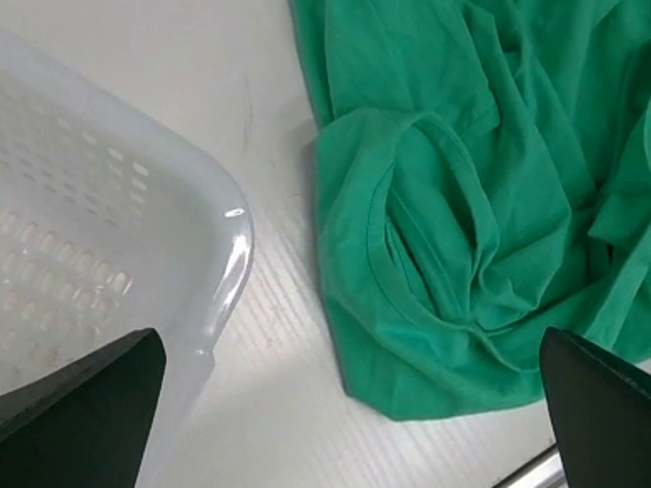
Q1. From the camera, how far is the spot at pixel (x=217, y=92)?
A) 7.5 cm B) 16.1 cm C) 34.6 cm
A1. C

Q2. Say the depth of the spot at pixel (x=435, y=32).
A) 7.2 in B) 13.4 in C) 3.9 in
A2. B

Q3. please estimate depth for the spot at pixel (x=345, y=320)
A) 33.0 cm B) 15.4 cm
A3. A

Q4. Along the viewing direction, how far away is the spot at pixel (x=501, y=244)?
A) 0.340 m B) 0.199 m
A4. A

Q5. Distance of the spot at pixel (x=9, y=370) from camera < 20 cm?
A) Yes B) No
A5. B

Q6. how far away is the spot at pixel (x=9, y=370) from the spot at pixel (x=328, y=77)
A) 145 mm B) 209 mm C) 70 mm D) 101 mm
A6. B

